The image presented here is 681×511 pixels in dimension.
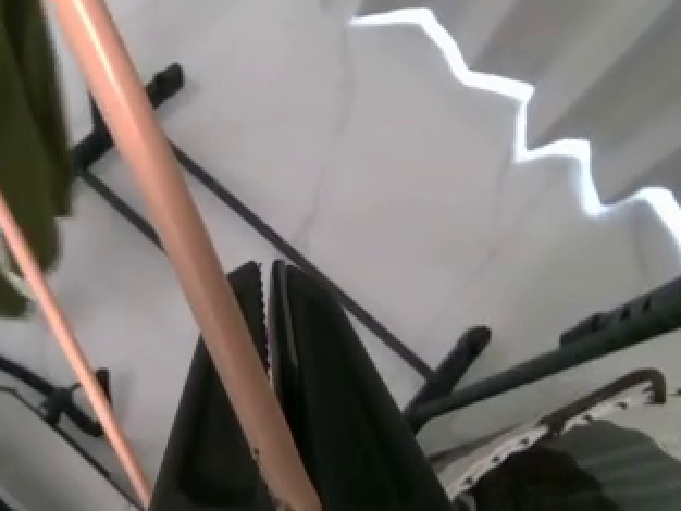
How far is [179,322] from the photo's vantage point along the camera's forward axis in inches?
45.16

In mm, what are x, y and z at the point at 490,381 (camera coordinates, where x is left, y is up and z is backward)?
(-184, -161, -925)

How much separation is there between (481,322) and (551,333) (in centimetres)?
12.9

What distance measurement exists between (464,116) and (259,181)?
43.9 centimetres

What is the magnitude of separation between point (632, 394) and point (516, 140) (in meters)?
0.795

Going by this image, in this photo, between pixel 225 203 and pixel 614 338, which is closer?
pixel 614 338

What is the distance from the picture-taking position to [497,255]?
1.363 metres

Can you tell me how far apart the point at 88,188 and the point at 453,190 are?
677 millimetres

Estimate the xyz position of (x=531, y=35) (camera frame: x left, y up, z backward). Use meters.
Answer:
(-0.327, 0.386, -1.349)

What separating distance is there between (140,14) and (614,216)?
994 mm

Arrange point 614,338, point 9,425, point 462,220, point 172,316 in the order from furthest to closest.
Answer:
point 462,220, point 172,316, point 9,425, point 614,338

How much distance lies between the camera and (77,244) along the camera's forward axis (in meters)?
1.150

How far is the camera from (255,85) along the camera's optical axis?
1361 mm

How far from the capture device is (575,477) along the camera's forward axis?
1087 mm

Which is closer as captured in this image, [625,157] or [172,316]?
[172,316]

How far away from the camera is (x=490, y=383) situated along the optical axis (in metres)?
0.927

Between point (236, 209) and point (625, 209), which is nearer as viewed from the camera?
point (236, 209)

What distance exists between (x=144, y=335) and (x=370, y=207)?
0.479 meters

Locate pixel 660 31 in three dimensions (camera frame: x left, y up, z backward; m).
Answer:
(-0.471, 0.335, -1.182)

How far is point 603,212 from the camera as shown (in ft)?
4.777

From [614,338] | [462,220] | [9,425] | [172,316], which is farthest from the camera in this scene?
[462,220]

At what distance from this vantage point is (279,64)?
1.391 metres

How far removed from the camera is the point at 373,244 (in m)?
1.304
